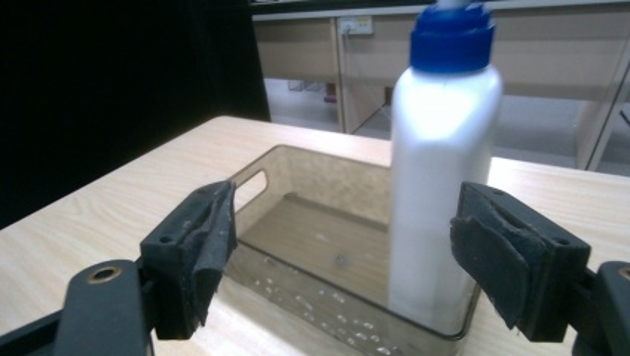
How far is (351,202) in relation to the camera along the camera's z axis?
0.391 metres

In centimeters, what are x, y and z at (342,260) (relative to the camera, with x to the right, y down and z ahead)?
(2.9, 8.6, 33.7)

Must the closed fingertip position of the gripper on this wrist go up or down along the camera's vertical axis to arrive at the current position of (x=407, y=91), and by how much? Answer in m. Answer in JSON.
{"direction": "up", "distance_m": 0.046}

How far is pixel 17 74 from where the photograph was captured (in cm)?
100.2

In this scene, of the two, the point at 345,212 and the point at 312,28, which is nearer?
the point at 345,212

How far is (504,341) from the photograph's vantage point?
0.812ft

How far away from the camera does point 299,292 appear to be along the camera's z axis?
0.254 metres

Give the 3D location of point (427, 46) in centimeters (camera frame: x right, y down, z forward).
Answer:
(4.9, -5.8, 14.1)

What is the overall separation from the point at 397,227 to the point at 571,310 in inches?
4.14

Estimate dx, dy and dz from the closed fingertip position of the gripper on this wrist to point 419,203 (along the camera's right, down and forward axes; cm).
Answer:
(3.9, 0.5, 3.5)

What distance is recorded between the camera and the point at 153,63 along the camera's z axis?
1340mm

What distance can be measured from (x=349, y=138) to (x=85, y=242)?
419 mm

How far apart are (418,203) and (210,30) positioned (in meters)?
1.508

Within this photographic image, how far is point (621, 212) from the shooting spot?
0.343 metres

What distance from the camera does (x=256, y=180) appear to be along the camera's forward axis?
47.6cm

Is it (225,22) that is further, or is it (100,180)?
(225,22)

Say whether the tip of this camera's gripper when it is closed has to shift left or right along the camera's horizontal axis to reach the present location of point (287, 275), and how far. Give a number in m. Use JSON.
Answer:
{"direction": "left", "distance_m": 0.029}

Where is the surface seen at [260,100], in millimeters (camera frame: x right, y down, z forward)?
(-248, -359, 1490)

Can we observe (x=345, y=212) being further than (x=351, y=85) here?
No

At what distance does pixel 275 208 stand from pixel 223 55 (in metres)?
1.240

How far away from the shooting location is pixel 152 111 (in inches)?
54.39

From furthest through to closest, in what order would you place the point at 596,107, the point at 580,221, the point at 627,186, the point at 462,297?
1. the point at 596,107
2. the point at 627,186
3. the point at 580,221
4. the point at 462,297

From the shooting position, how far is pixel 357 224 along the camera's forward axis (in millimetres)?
379

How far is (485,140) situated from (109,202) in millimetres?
525

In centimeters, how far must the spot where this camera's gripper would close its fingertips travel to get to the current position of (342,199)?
28.7

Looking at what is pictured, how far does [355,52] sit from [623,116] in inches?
53.96

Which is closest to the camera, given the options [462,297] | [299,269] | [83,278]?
[83,278]
